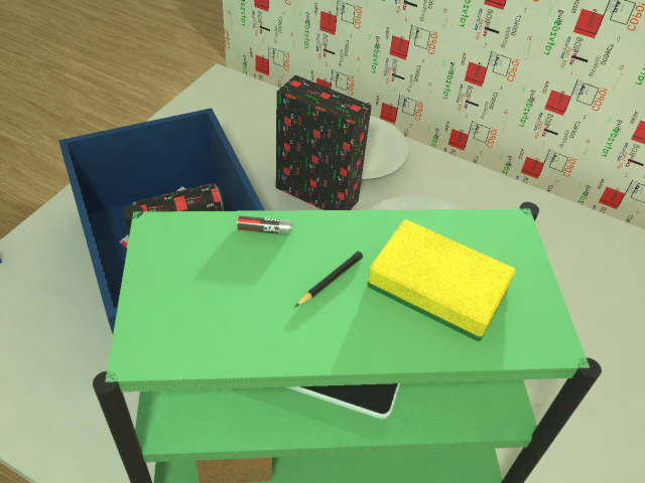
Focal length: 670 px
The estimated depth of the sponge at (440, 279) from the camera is 23 inches.
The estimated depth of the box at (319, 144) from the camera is 46 inches.
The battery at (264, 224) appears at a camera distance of 25 inches.
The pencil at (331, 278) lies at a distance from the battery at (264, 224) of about 3 inches.
